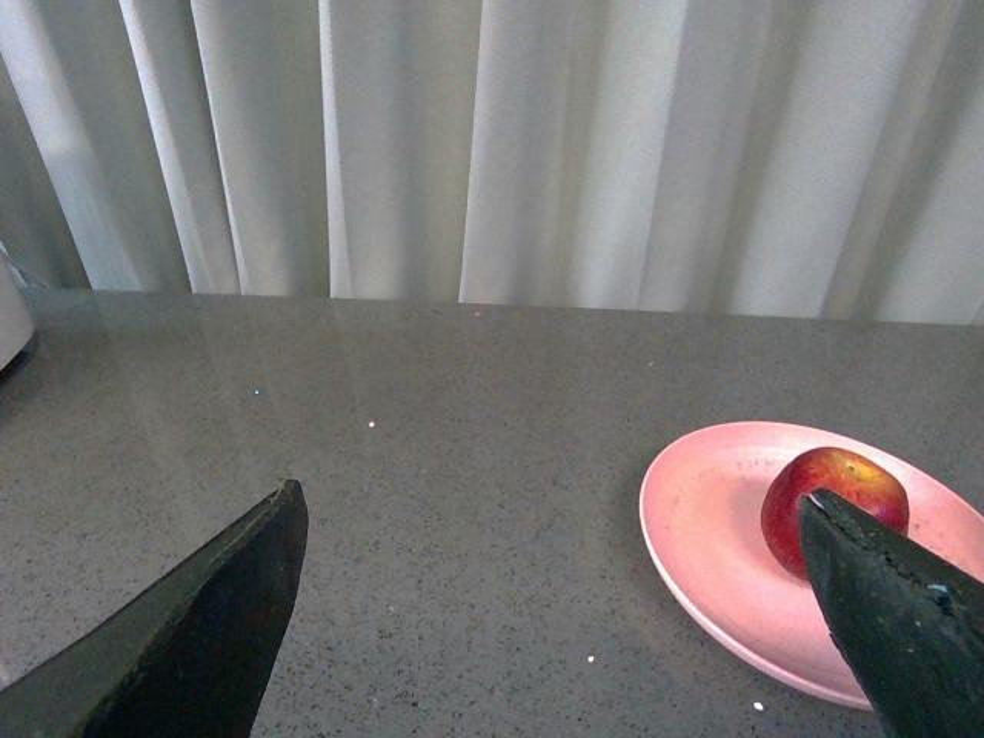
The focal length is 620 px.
[INFO] the apple located at 838,469 fingertip range (cm): 33.0
[INFO] the plate located at 709,480 side relative to gripper (left/right): right
[INFO] the plate located at 709,480 forward offset from the gripper tips along the gripper's pointing direction (cm): 28.3
